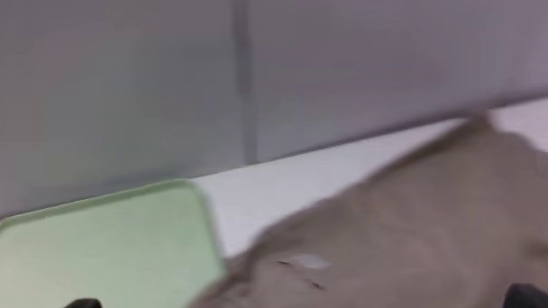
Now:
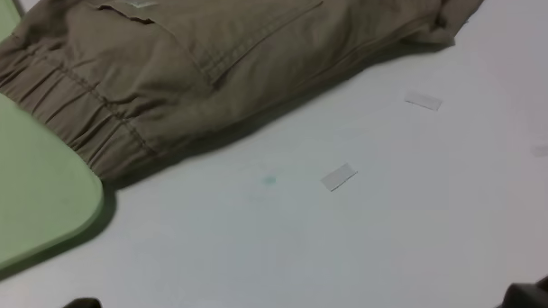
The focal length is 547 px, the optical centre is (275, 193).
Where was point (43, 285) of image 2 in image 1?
out of view
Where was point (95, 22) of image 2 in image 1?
[277, 277]
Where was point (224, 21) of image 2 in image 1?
[378, 292]
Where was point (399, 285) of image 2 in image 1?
out of view
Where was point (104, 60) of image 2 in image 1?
out of view
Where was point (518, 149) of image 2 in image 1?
out of view
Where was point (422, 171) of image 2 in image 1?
out of view
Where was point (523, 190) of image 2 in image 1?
out of view
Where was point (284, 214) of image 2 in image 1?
out of view
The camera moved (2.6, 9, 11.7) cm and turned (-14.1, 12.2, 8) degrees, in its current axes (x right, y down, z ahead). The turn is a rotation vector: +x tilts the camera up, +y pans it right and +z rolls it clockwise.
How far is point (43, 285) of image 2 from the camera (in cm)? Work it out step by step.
Match in image 1: out of view, so can't triangulate
Depth ≈ 36.5 cm
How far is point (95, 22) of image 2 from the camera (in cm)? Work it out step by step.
Match in image 1: (277, 277)
Lens distortion: small
With the camera's turn undone = (277, 277) rotated by (14.1, -12.2, -8) degrees = (161, 149)
Shift in y = 149 − 22 = 127 px
Pixels from centre = 149 − 193 = -44 px
Depth = (focal length × move down − pixels from centre × move ahead) / shift = (547 × 9 − (-44) × 11.7) / 127 = (4923 − (-514.8)) / 127 = 5437.8 / 127 = 42.8 cm
